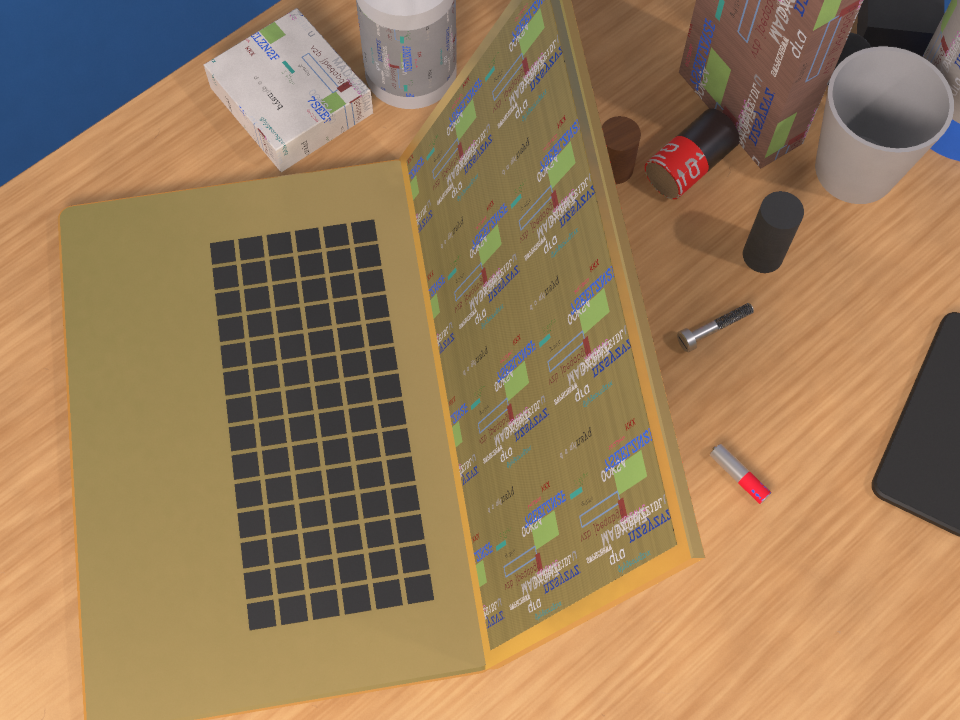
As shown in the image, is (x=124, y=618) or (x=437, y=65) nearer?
(x=124, y=618)

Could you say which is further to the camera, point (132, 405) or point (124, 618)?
point (132, 405)

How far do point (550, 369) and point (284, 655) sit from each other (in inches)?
9.28

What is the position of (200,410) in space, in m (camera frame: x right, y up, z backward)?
(-0.177, -0.032, -0.855)

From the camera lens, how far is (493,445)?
2.601 feet

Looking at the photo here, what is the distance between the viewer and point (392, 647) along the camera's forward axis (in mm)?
797

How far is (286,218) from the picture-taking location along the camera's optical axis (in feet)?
2.985

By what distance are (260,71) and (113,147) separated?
0.384 ft

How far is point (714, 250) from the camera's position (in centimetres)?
91.6

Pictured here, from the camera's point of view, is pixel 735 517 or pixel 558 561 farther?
pixel 735 517

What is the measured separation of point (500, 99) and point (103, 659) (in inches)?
15.95

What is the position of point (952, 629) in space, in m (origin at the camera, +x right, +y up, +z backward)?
(0.286, -0.163, -0.815)

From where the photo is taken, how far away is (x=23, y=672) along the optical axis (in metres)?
0.802

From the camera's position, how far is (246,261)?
0.897m

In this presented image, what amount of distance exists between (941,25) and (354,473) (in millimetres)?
483

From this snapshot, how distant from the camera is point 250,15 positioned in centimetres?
197.1

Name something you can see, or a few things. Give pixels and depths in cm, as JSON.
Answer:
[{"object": "battery", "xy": [740, 473], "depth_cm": 84.3}, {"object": "laptop", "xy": [368, 408], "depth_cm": 85.5}]

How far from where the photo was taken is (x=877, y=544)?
0.836 metres
